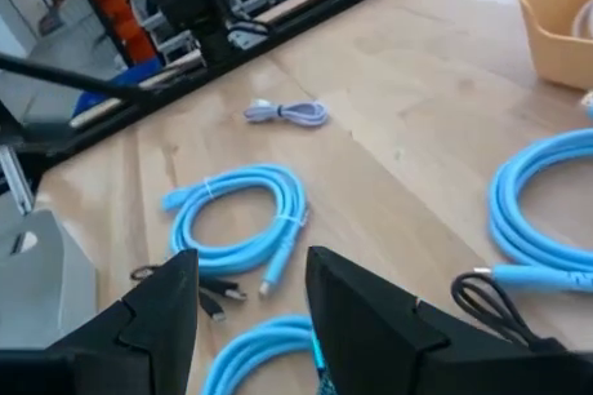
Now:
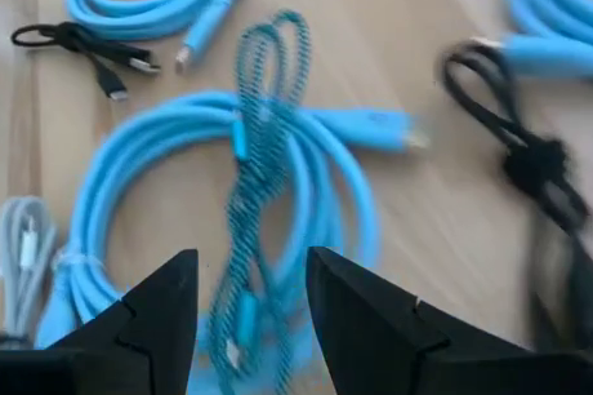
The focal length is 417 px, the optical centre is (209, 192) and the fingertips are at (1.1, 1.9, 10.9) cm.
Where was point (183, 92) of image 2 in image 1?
[266, 314]
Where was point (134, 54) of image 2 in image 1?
[228, 286]
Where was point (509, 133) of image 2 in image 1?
[511, 331]
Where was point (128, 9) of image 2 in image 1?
[218, 253]
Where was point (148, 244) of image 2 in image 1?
out of view
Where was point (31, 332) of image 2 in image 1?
out of view
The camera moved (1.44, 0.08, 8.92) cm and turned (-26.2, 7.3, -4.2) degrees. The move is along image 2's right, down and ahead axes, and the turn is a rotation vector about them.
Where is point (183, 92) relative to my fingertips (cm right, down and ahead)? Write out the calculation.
Match in image 1: (266, 314)
Lens distortion: small
Without the rotation = (266, 314) rotated by (26.2, -7.3, 4.2) degrees = (209, 121)
Disparity in y = 121 − 92 = 29 px
Pixels from centre = 121 − 192 = -71 px
Depth = (focal length × move down − pixels from centre × move ahead) ÷ disparity = (417 × 0.08 − (-71) × 8.92) ÷ 29 = (33.36 − (-633.32)) ÷ 29 = 666.68 ÷ 29 = 23.0 cm
Right of the camera = (x − centre x) × depth ÷ focal length = (183 − 209) × 23.0 ÷ 417 = -1.4 cm
Down from the camera = (y − centre y) × depth ÷ focal length = (92 − 192) × 23.0 ÷ 417 = -5.5 cm
Offset = (right, down, depth) − fingertips = (-1.4, -5.5, 23.0) − (1.1, 1.9, 10.9) = (-2.5, -7.4, 12.1) cm
Would closing now pinch that exact spot? no
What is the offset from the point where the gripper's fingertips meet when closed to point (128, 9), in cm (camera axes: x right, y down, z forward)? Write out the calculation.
Match in image 1: (218, 253)
Lens distortion: small
Without the rotation = (218, 253) rotated by (26.2, -7.3, 4.2) degrees = (166, 56)
Disparity in y = 56 − 9 = 47 px
Pixels from centre = 56 − 192 = -136 px
Depth = (focal length × move down − pixels from centre × move ahead) ÷ disparity = (417 × 0.08 − (-136) × 8.92) ÷ 47 = (33.36 − (-1213.12)) ÷ 47 = 1246.48 ÷ 47 = 26.5 cm
Right of the camera = (x − centre x) × depth ÷ focal length = (128 − 209) × 26.5 ÷ 417 = -5.1 cm
Down from the camera = (y − centre y) × depth ÷ focal length = (9 − 192) × 26.5 ÷ 417 = -11.6 cm
Offset = (right, down, depth) − fingertips = (-5.1, -11.6, 26.5) − (1.1, 1.9, 10.9) = (-6.2, -13.5, 15.6) cm
Would closing now pinch that exact spot? no
